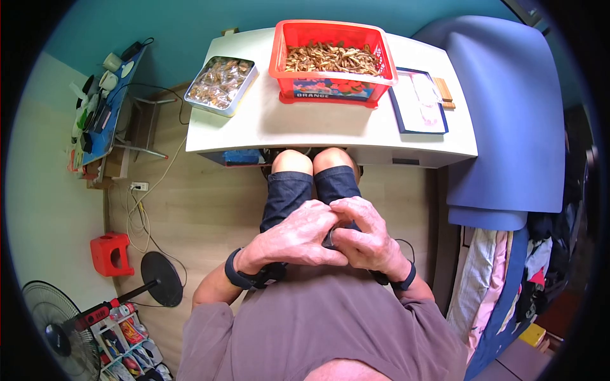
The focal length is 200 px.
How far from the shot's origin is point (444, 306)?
59.2cm

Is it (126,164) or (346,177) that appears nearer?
(346,177)

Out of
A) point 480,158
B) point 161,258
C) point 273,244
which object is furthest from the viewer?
point 161,258

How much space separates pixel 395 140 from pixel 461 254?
1.825 feet

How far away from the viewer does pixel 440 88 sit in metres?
0.47

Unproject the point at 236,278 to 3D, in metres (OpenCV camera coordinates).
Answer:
(-0.098, 0.128, 0.265)

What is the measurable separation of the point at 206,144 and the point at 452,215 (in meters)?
0.93

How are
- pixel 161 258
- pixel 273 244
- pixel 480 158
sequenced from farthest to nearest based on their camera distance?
pixel 161 258 → pixel 480 158 → pixel 273 244

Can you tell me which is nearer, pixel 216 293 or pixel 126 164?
pixel 216 293

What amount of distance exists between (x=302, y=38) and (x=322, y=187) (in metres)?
0.45

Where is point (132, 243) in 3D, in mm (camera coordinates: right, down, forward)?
(-1178, 348, 936)

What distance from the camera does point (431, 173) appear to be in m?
0.85

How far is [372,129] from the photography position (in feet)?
1.62

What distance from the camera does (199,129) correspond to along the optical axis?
51.0 centimetres

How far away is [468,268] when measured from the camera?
491mm

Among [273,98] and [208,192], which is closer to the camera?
[273,98]

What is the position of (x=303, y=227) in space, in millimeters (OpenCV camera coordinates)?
(2, 46, 264)

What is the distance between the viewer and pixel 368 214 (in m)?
0.27

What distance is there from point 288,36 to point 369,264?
0.62 meters

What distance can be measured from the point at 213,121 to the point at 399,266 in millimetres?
600

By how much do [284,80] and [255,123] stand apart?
0.487 feet

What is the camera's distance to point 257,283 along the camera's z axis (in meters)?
0.32

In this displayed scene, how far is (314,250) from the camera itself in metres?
0.26
